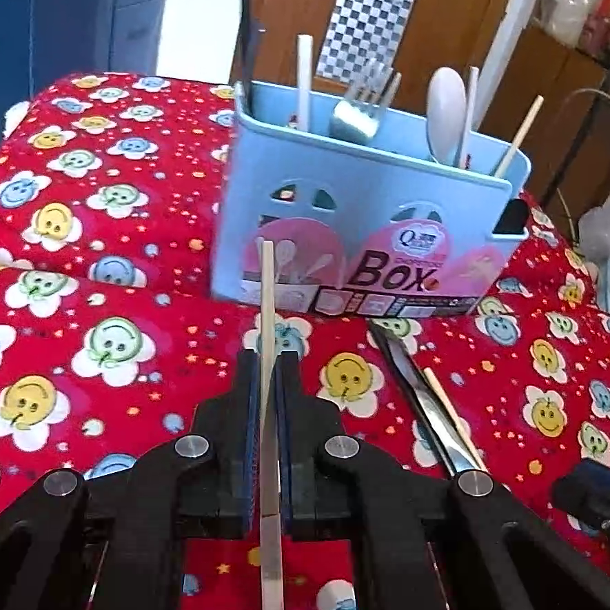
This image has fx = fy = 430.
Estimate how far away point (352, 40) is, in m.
1.321
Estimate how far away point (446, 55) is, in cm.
128.4
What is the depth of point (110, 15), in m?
0.975
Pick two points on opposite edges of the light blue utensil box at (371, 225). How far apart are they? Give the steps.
Physical size ≈ 12.3 cm
Edges: (359, 314), (388, 111)
Size in pixels = √((388 − 359)² + (314 − 111)²) = 205 px
